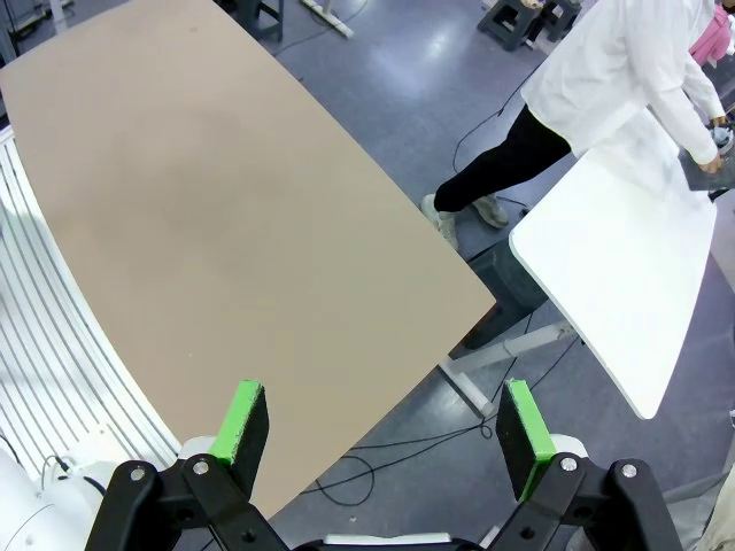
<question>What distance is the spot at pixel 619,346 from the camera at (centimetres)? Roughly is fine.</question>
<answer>87 cm or so.</answer>
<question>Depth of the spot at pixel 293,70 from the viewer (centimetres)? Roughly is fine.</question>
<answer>201 cm from the camera.</answer>
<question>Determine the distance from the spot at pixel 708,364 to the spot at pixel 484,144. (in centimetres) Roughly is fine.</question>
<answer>~225 cm</answer>
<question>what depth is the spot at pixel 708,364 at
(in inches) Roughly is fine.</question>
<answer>The spot at pixel 708,364 sits about 88 in away.</answer>
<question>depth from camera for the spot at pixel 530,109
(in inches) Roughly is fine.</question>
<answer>Its depth is about 46 in.</answer>
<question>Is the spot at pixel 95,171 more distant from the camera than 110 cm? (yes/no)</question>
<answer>no</answer>
